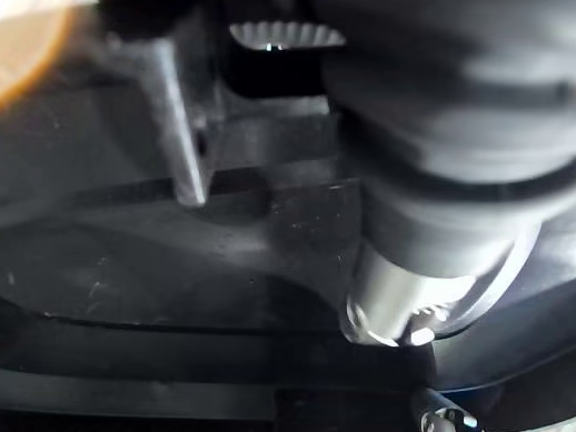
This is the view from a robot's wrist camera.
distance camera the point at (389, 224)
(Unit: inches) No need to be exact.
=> Approximately 3 inches.
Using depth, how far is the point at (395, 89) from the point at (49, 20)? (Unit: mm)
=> They're about 138 millimetres apart.
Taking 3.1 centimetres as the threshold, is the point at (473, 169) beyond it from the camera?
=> Yes.
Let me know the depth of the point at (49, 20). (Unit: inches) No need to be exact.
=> Maybe 5 inches.
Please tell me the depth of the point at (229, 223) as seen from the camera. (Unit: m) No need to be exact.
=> The point at (229, 223) sits about 0.12 metres away.
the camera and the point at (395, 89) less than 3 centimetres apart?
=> No.
